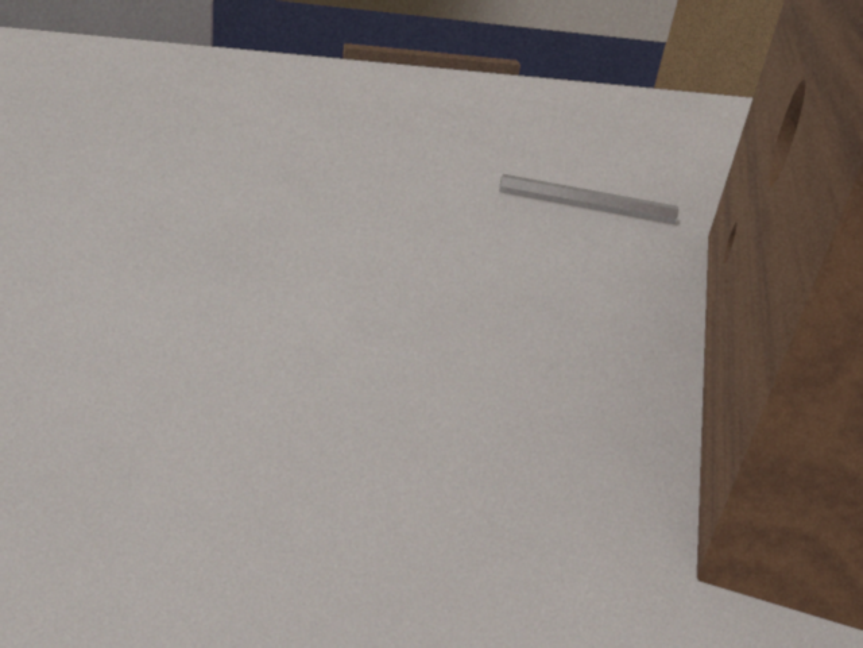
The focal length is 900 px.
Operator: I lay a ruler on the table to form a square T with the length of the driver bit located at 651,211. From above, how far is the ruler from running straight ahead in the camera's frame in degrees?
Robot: 8 deg
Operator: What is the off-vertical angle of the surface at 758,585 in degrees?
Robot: 0 deg
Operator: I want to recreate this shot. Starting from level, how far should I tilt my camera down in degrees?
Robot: 30 deg
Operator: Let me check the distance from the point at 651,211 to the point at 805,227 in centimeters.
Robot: 16.8 cm
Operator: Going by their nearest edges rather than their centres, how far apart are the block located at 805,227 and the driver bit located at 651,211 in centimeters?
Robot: 1.2 cm
